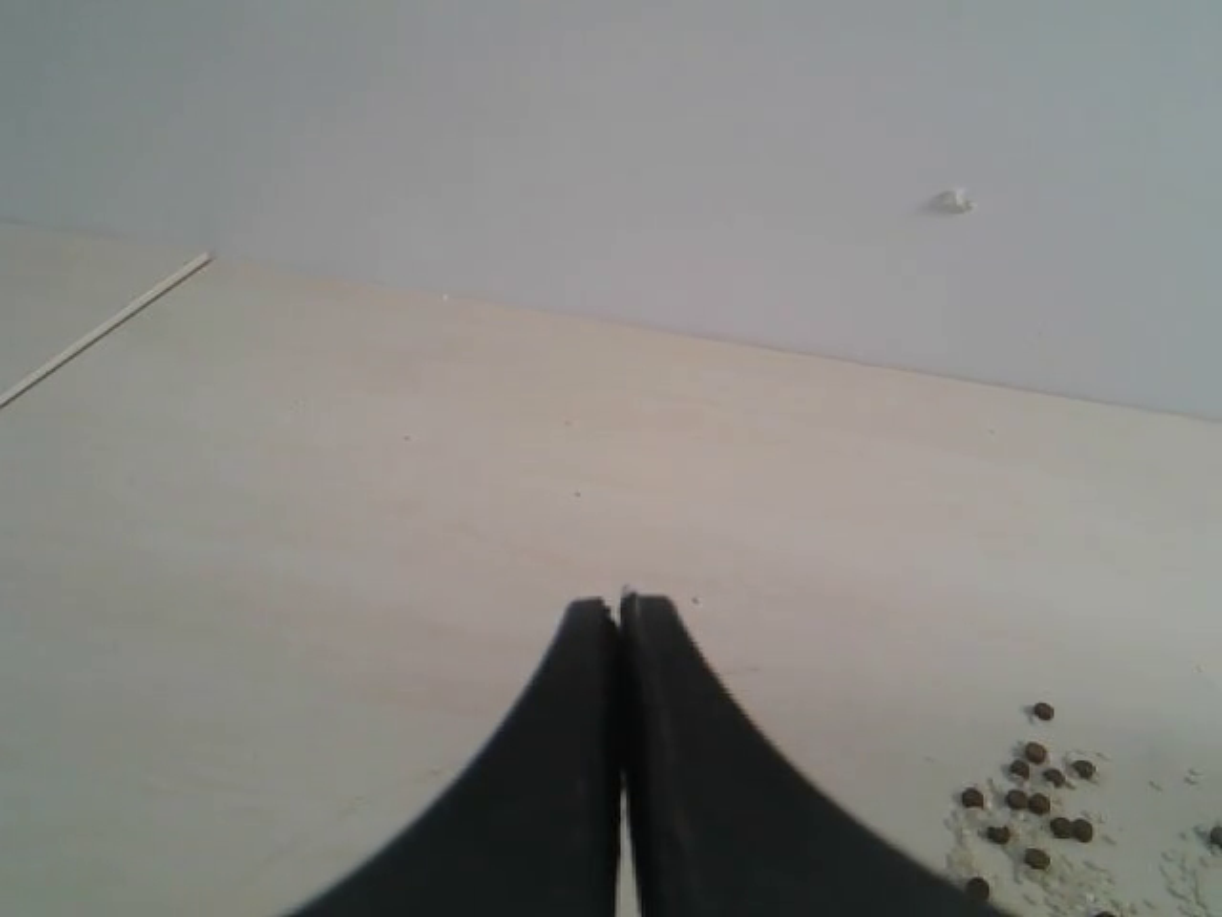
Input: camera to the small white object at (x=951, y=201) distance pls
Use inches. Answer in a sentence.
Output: I'd estimate 24.4 in.
